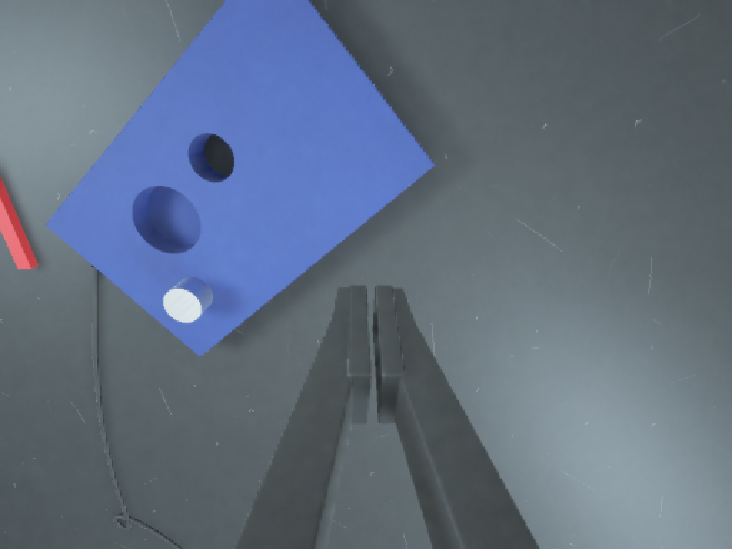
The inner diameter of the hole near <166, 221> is 3.7 cm.
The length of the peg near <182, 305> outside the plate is 1.5 cm.
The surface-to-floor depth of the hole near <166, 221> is 1.4 cm.
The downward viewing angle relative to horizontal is 66 degrees.
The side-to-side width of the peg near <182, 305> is 2.1 cm.
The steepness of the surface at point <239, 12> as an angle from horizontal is 0 degrees.
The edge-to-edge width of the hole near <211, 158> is 2.3 cm.
